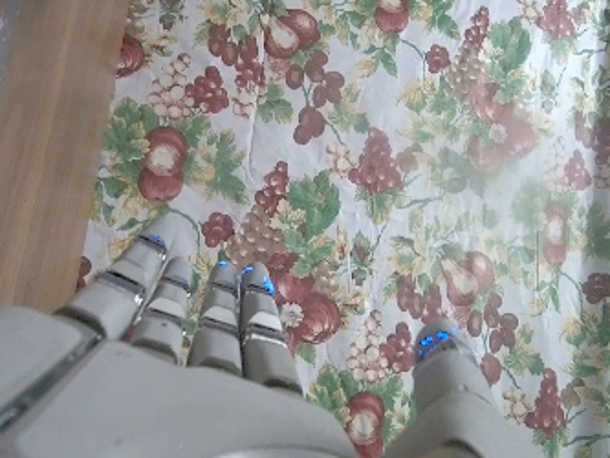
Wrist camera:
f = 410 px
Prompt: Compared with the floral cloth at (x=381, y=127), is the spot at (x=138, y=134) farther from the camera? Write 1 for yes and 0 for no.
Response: 0

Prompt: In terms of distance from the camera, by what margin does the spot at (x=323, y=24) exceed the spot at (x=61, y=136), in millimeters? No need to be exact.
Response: around 258 mm

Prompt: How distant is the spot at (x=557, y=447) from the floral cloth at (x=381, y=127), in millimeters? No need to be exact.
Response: around 502 mm

